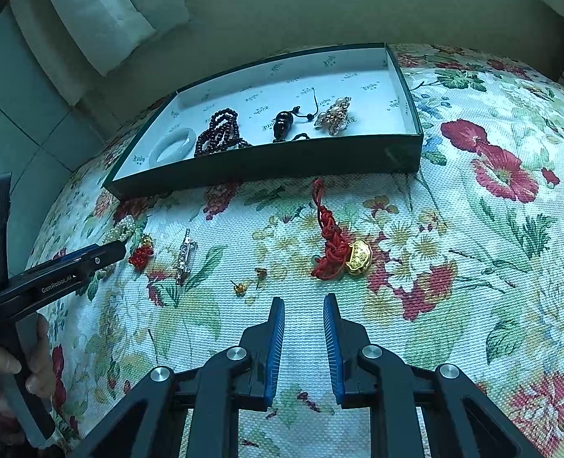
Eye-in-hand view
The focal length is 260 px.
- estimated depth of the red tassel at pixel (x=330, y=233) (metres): 0.144
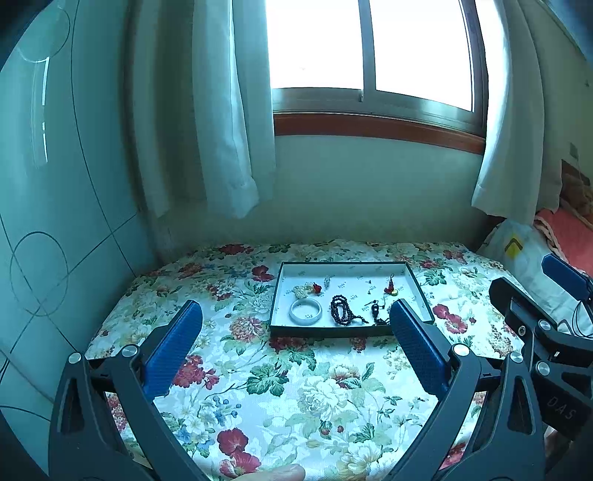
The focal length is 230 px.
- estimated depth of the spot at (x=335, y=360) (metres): 0.360
